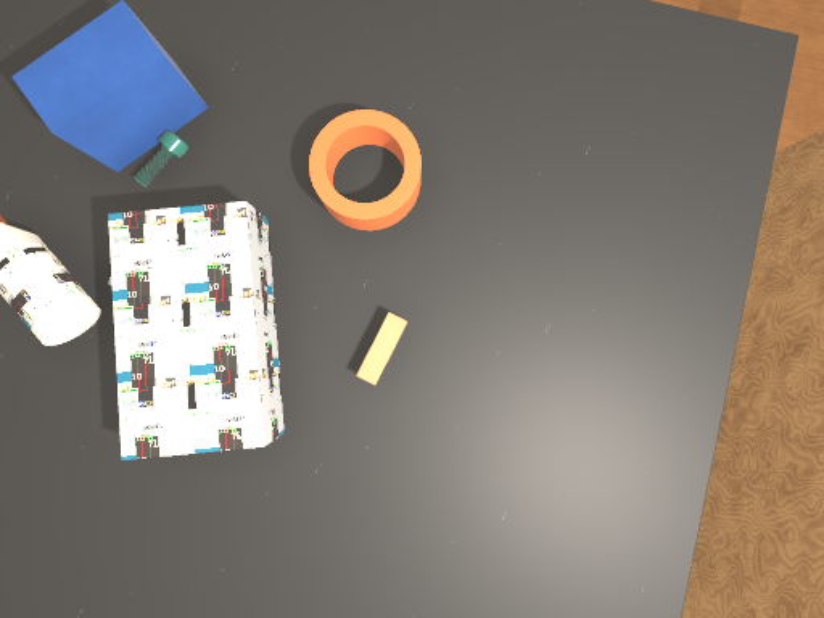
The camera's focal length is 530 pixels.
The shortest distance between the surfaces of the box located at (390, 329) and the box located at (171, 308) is 7.9 cm.
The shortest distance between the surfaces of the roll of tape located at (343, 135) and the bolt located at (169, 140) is 13.5 cm.
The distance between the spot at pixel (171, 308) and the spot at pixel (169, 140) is 18.2 cm.
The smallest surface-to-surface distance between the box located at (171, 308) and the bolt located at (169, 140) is 4.3 cm.
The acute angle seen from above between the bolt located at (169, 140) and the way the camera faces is 41°.
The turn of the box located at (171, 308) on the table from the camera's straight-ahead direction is 4°.
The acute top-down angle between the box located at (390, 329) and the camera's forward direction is 28°.
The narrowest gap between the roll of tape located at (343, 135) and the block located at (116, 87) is 13.3 cm.
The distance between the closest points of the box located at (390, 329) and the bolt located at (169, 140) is 26.9 cm.
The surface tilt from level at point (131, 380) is 0°.
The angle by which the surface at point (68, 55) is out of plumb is 90°.
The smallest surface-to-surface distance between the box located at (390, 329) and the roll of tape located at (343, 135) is 8.8 cm.
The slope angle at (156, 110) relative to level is 90°.
